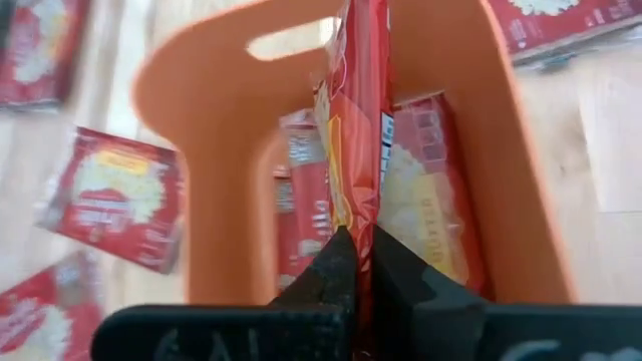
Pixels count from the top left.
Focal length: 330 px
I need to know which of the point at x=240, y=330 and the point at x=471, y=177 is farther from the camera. the point at x=471, y=177
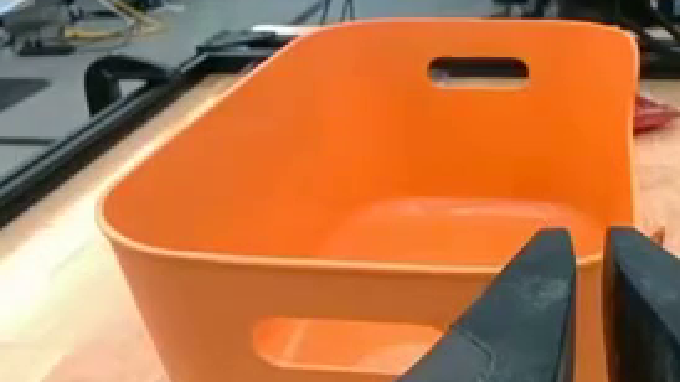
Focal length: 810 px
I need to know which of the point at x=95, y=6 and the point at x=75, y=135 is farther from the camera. the point at x=95, y=6
